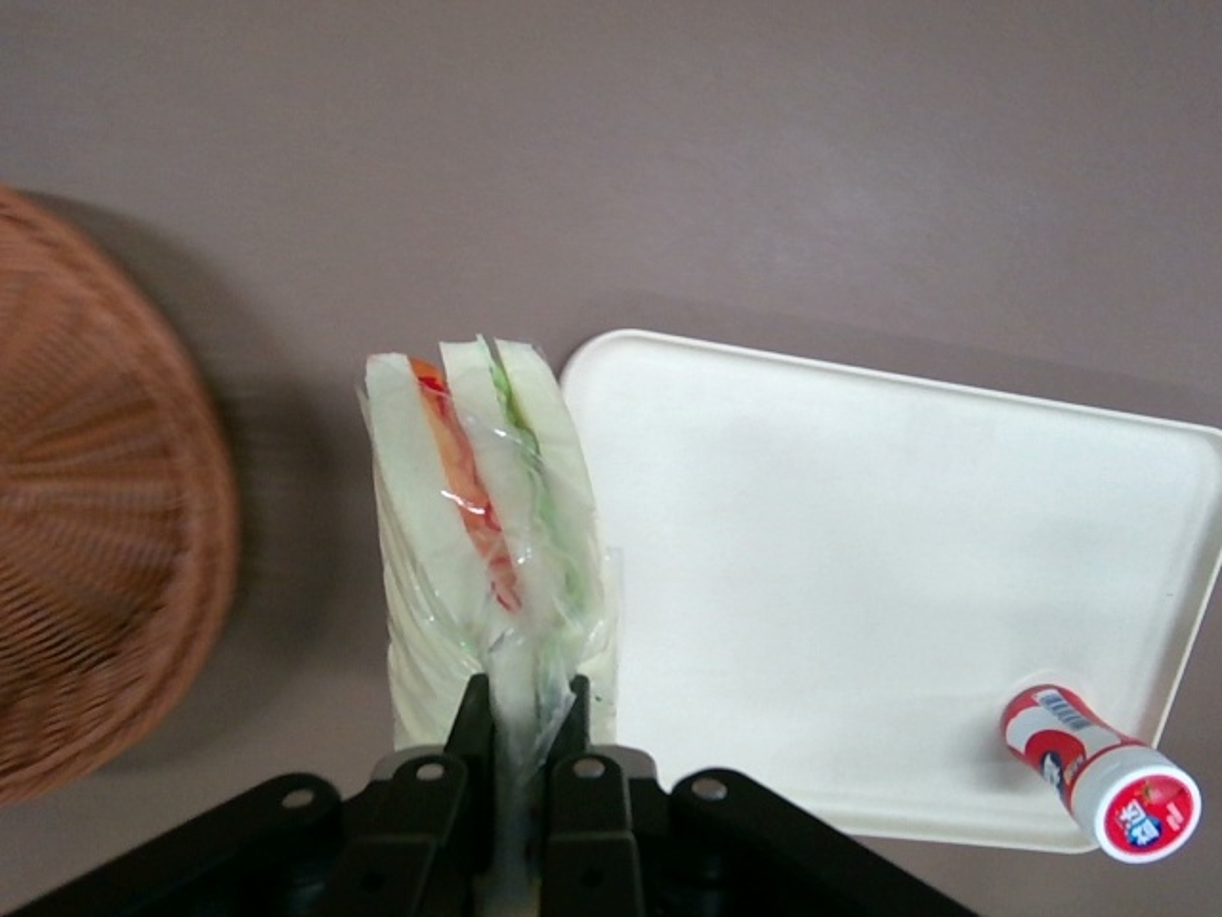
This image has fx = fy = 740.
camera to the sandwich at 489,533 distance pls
About 6.7 inches

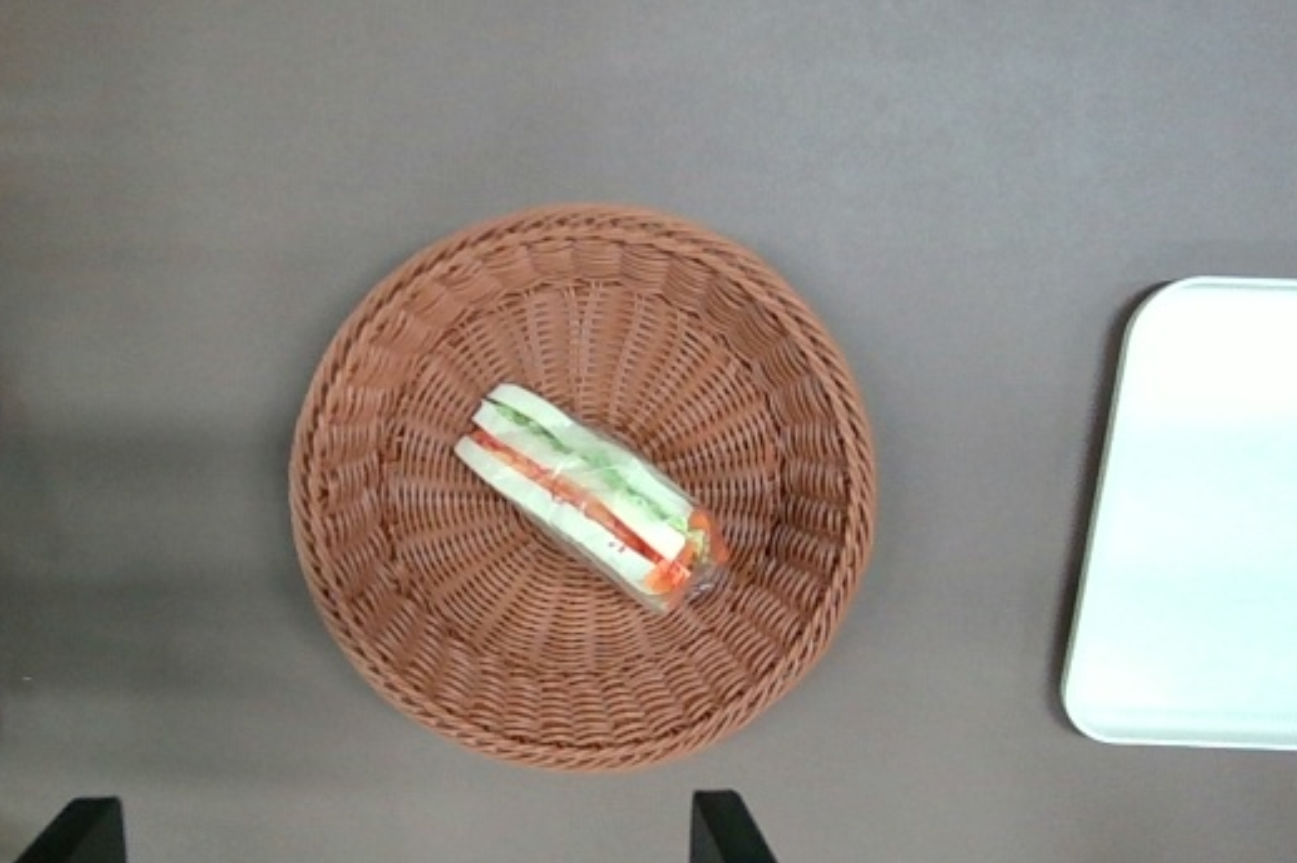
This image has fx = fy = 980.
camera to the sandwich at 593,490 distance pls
About 17.2 inches

